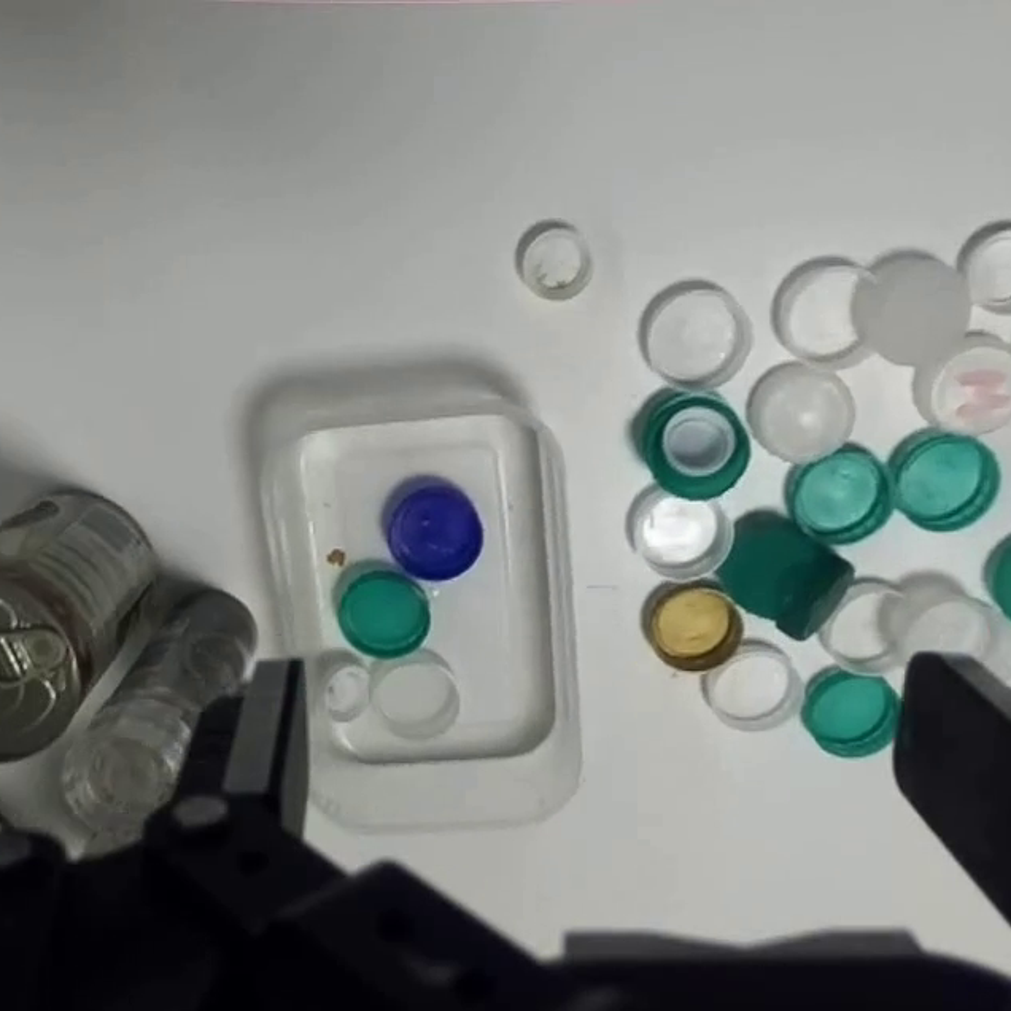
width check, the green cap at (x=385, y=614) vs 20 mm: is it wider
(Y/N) Y.
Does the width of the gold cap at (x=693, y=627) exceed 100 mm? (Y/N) N.
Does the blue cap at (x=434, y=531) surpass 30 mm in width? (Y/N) Y.
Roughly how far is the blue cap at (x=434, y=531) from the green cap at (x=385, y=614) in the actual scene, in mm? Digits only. 43
